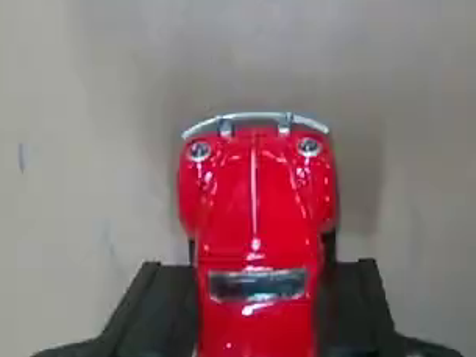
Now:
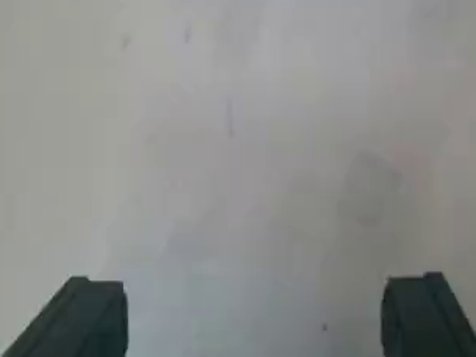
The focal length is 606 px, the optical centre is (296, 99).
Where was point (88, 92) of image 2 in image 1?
out of view
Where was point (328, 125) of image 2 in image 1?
hidden
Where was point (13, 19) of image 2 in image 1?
out of view
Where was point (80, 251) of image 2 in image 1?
out of view
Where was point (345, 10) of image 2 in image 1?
[230, 79]
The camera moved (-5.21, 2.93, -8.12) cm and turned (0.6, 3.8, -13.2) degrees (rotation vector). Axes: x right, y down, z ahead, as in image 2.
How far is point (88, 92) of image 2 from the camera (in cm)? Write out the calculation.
Same point in image 1: out of view, so can't triangulate
Estimated depth ≈ 26.5 cm
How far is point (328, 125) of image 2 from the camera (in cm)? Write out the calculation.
Same point in image 1: hidden, so can't triangulate
Estimated depth ≈ 27.1 cm
